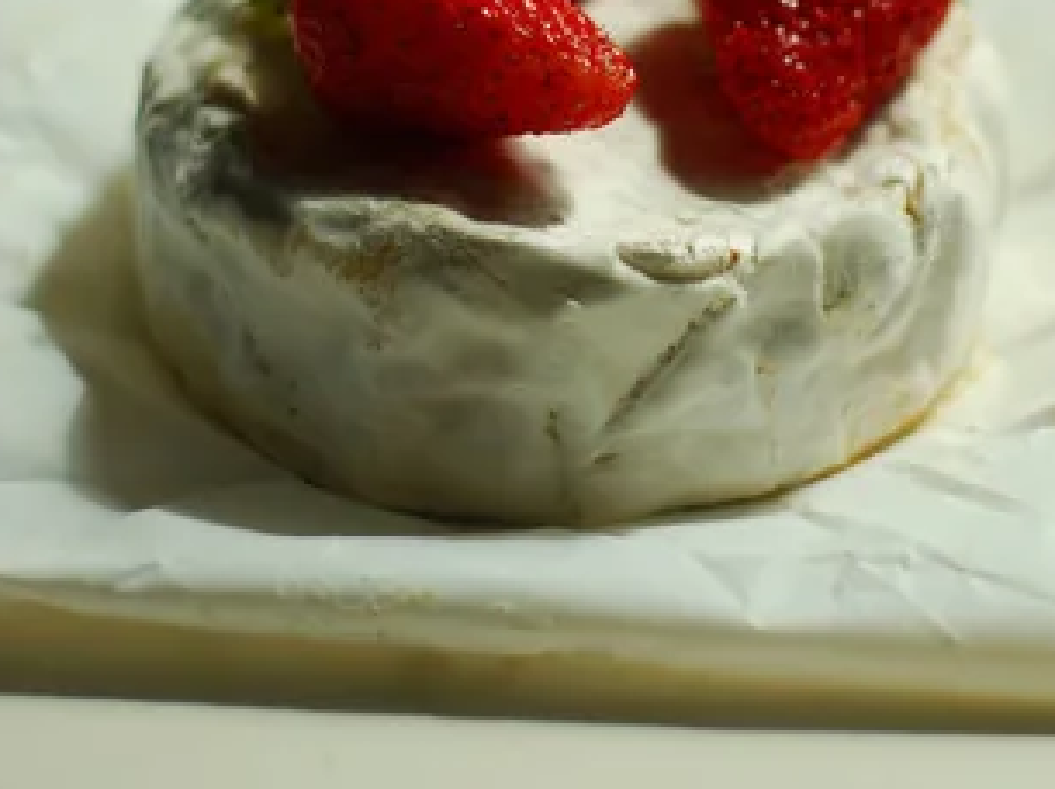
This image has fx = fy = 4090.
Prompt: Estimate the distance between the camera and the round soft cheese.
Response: 18.0 inches

